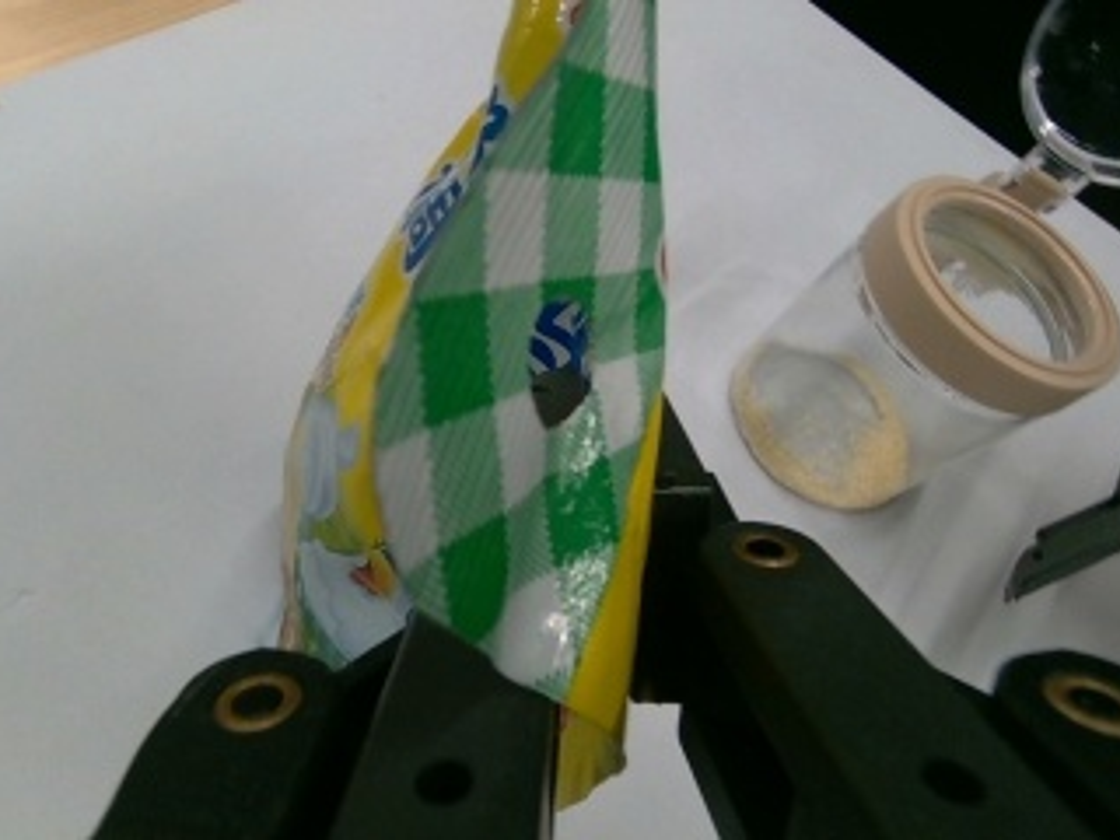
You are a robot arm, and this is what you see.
Can you confirm whether the jar is wider than 10cm?
no
Camera directions only: what left/right, up/down and forward/back move takes the lid at <967, 267> to the jar at <946, 337>? Roughly is fine.
left 3cm, then down 3cm, then back 5cm
